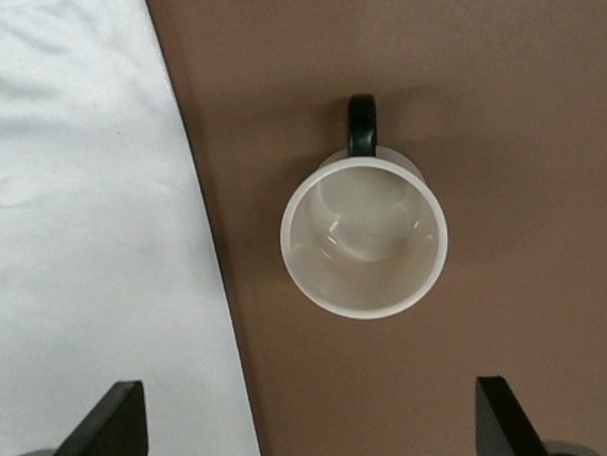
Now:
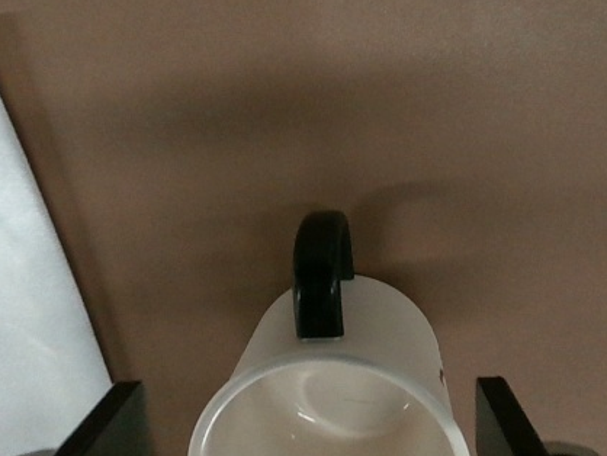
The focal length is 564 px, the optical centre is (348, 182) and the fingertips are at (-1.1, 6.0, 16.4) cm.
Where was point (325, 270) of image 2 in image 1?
[366, 121]
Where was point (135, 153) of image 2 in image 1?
[234, 59]
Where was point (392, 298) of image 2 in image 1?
[402, 157]
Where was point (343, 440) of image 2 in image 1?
[363, 262]
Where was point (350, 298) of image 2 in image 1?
[378, 151]
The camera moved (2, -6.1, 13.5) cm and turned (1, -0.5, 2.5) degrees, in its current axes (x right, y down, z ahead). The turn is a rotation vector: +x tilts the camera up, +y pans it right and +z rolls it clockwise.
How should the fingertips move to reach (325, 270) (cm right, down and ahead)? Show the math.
In image 1: (366, 121)
Lens distortion: small
Without the rotation = (366, 121) rotated by (-1, 0.5, -2.5) degrees = (368, 130)
Disparity in y = 130 - 270 = -140 px
Pixels from centre = 130 - 182 = -52 px
Depth = (focal length * move down - pixels from centre * move ahead) / disparity = (564 * (-6.1) - (-52) * 13.5) / (-140) = (-3440.4 - (-702)) / (-140) = -2738.4 / (-140) = 19.6 cm
Right of the camera = (x - centre x) * depth / focal length = (325 - 348) * 19.6 / 564 = -0.8 cm
Down from the camera = (y - centre y) * depth / focal length = (270 - 182) * 19.6 / 564 = 3.1 cm
From the fingertips = (right, down, depth) - fingertips = (-0.8, 3.1, 19.6) - (-1.1, 6.0, 16.4) = (0.3, -2.9, 3.2) cm
Would closing now pinch that exact spot? no
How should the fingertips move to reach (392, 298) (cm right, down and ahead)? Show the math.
In image 1: (402, 157)
Lens distortion: small
Without the rotation = (402, 157) rotated by (-1, 0.5, -2.5) degrees = (406, 164)
Disparity in y = 164 - 298 = -134 px
Pixels from centre = 164 - 182 = -18 px
Depth = (focal length * move down - pixels from centre * move ahead) / disparity = (564 * (-6.1) - (-18) * 13.5) / (-134) = (-3440.4 - (-243)) / (-134) = -3197.4 / (-134) = 23.9 cm
Right of the camera = (x - centre x) * depth / focal length = (392 - 348) * 23.9 / 564 = 1.9 cm
Down from the camera = (y - centre y) * depth / focal length = (298 - 182) * 23.9 / 564 = 4.9 cm
From the fingertips = (right, down, depth) - fingertips = (1.9, 4.9, 23.9) - (-1.1, 6.0, 16.4) = (3.0, -1.1, 7.5) cm
Would closing now pinch that exact spot? no
